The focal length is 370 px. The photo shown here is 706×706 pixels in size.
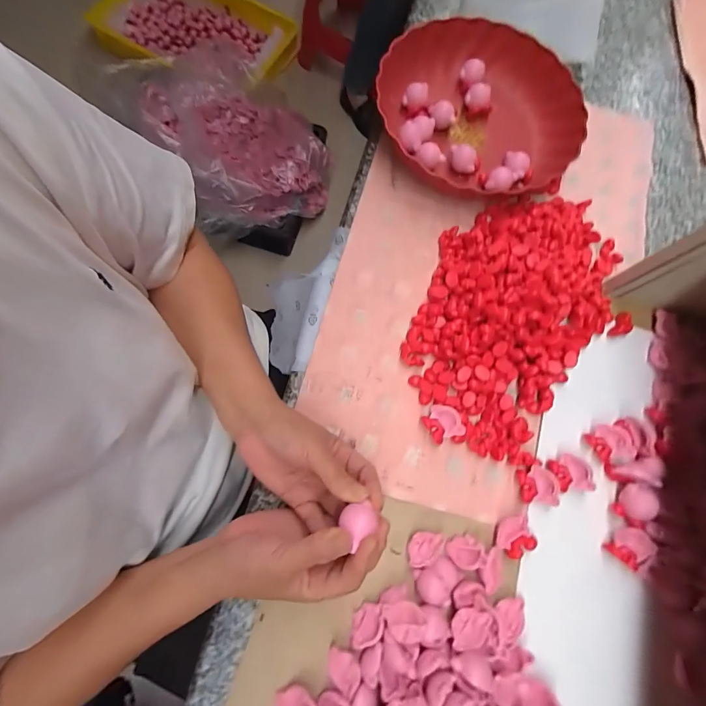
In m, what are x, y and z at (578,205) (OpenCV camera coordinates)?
(0.272, -0.179, 0.445)

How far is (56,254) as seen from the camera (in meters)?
0.203

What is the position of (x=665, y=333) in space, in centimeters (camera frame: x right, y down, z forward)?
(33.3, -2.1, 39.1)

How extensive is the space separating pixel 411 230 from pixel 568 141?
217 mm

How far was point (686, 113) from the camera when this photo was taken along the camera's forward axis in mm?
515

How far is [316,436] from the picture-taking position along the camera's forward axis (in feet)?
1.034

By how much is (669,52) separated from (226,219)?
3.215 feet

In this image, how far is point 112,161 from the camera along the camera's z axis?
25.5cm

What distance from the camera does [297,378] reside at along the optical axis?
1.236 ft

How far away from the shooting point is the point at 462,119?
1.571 feet

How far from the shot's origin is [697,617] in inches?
12.80

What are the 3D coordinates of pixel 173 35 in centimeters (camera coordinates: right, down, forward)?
(-67.7, -119.8, 138.8)

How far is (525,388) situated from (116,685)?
0.645m

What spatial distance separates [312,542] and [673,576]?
33.2 cm

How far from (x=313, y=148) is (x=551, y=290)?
36.25 inches

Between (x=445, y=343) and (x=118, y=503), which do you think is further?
(x=445, y=343)

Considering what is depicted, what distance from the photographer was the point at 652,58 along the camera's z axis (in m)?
0.531

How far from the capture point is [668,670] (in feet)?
1.047

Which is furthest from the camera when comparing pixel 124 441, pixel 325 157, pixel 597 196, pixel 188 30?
pixel 188 30

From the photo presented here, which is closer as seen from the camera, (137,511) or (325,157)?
(137,511)

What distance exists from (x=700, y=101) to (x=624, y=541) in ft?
1.994

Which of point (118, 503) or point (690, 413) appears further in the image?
point (690, 413)

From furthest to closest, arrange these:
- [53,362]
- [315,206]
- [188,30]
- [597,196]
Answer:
1. [188,30]
2. [315,206]
3. [597,196]
4. [53,362]
